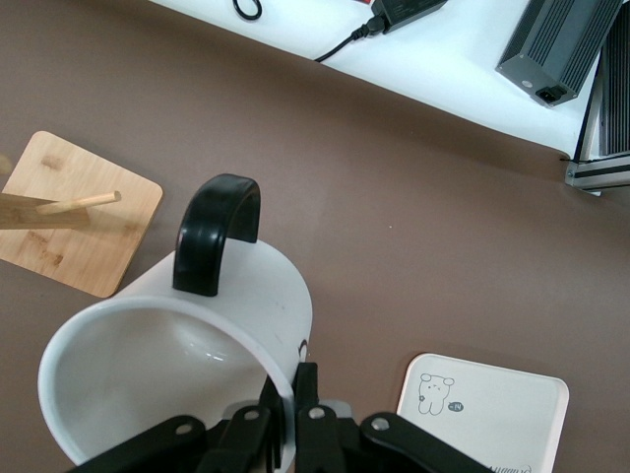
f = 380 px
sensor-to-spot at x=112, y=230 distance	19 inches
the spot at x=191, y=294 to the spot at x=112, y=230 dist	16 inches
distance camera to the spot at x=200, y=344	8 inches
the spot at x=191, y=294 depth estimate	5 inches
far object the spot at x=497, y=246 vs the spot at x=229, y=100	The spot at x=497, y=246
